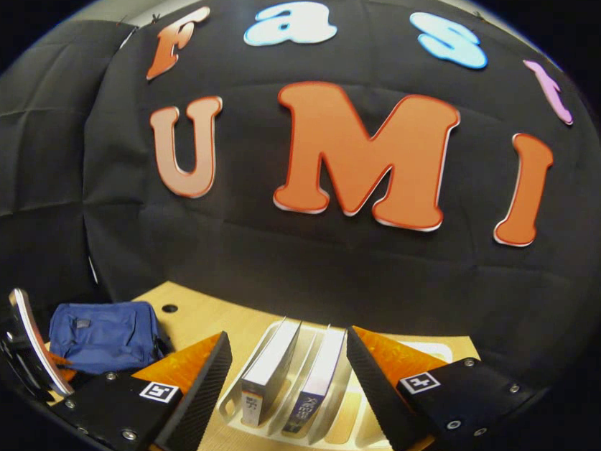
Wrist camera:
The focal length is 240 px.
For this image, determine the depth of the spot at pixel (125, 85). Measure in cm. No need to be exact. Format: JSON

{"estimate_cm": 44}

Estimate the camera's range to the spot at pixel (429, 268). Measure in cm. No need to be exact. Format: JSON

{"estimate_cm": 47}

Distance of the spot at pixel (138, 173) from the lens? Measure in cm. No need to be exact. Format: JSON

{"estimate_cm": 59}

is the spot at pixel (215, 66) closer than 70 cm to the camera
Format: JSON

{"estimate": true}

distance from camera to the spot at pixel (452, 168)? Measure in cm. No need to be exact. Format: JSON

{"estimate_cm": 37}

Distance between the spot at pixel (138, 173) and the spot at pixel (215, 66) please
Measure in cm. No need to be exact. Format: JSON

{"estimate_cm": 45}

